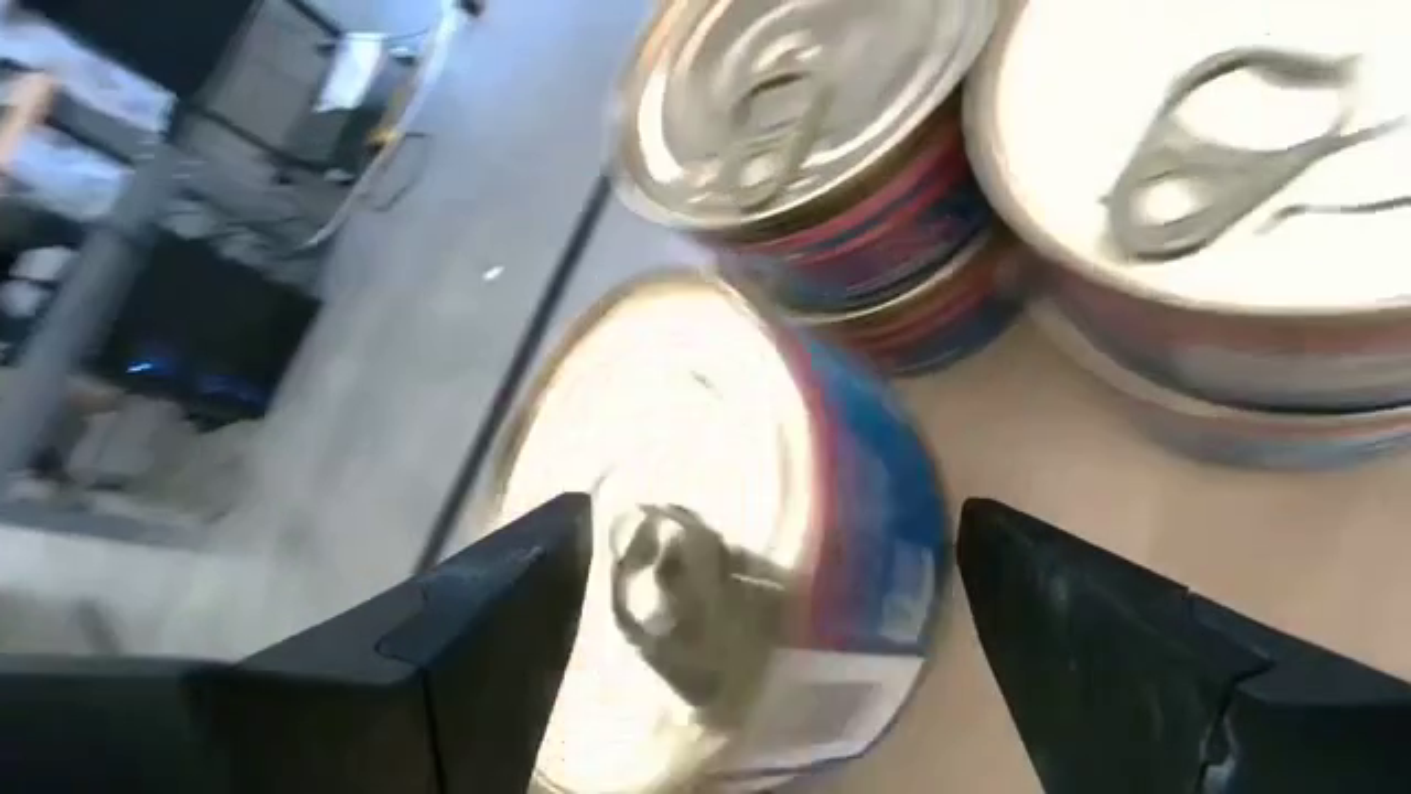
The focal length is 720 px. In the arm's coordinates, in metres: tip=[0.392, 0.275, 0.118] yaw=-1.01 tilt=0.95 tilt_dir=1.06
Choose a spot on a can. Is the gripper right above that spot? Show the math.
Can: pixel (728, 530)
Where the gripper would land: (777, 528)
Error right in the picture ≈ -0.006 m
Error up in the picture ≈ -0.001 m
Picture right, in the arm's axes = (cos(yaw), sin(yaw)) = (cos(-1.01), sin(-1.01)) = (0.532, -0.847)
Picture up, in the arm's axes = (-sin(yaw), cos(yaw)) = (0.847, 0.532)
Move = error right × picture right + error up × picture up = -0.006 × (0.532, -0.847) + (-0.001) × (0.847, 0.532) = (-0.004, 0.005) m
New position = tip + move = (0.392, 0.275) + (-0.004, 0.005) = (0.388, 0.280) m
Length of the move = √((-0.004)² + 0.005²) = 0.006 m
Lined up (within 0.02 m)? 0.006 < 0.02, so yes
